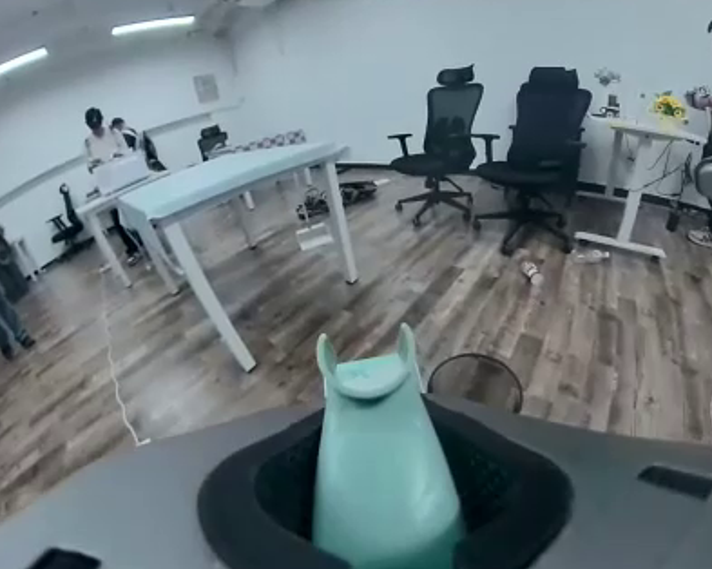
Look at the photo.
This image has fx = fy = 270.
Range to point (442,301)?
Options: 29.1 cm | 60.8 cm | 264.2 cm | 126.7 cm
126.7 cm
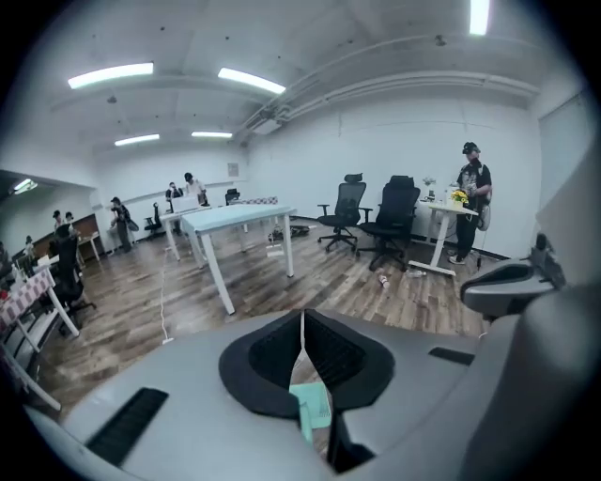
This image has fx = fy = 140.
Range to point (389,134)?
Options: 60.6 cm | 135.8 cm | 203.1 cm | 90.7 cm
203.1 cm
